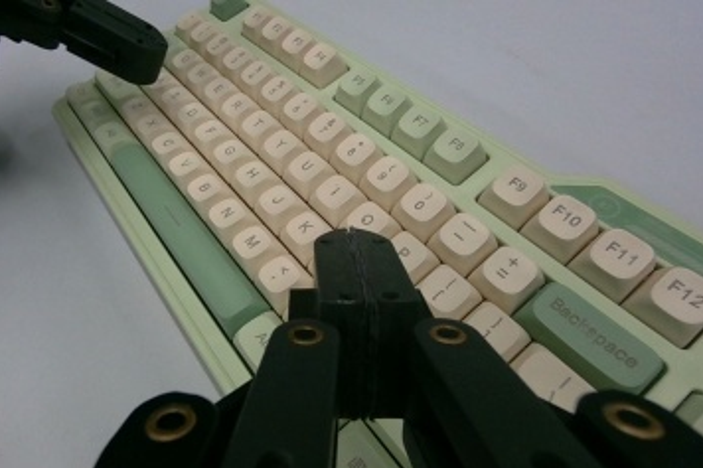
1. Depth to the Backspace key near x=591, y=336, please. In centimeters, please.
approximately 12.2 cm
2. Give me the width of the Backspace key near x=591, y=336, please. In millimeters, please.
approximately 17 mm
